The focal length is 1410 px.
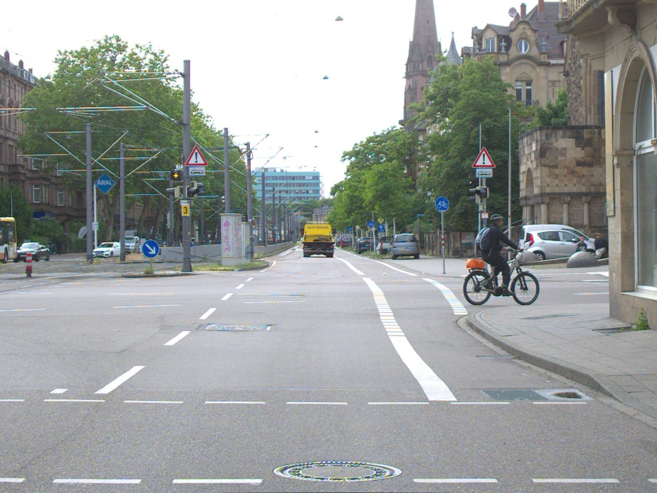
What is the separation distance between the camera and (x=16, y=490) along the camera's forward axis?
7.94 metres

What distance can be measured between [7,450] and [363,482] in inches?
102

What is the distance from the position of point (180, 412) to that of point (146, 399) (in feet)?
3.70

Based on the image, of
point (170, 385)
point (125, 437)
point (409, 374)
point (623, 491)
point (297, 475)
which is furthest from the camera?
point (409, 374)

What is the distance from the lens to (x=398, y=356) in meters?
17.8

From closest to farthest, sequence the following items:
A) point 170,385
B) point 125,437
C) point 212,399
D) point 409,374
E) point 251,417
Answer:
point 125,437 < point 251,417 < point 212,399 < point 170,385 < point 409,374

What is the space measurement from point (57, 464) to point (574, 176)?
64.7 meters

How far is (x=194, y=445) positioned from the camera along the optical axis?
979cm

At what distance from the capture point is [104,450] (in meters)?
9.43

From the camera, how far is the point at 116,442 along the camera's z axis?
32.2 ft

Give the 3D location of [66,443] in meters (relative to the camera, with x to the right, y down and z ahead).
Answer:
(-1.82, 1.36, 9.78)

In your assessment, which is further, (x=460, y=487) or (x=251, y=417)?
(x=251, y=417)

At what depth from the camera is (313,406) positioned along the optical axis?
12092 mm

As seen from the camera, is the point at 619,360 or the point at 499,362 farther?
the point at 499,362

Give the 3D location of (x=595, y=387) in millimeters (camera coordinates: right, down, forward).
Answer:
(2638, 1385, 13917)

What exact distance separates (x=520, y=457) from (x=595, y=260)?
153 feet

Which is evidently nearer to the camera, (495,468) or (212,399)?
(495,468)

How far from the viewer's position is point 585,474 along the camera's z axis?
8.58 meters

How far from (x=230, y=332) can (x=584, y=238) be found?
44.3 meters

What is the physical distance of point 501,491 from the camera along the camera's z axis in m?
8.10

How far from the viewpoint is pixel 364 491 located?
7.94 meters

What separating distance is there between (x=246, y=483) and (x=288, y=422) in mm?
2780

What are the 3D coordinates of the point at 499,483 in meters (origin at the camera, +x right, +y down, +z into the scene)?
(1.01, 1.39, 8.31)
